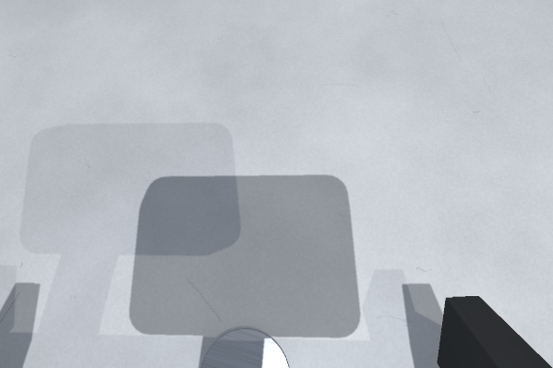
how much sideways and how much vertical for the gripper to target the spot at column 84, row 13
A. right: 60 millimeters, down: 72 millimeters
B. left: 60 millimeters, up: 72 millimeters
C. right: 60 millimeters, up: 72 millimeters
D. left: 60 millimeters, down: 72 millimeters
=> B
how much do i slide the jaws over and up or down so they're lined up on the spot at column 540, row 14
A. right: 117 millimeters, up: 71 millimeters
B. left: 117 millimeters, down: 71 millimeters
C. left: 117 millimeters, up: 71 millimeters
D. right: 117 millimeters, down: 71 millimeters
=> A
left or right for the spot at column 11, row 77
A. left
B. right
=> A
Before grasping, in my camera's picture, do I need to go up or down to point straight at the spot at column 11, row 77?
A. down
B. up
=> B
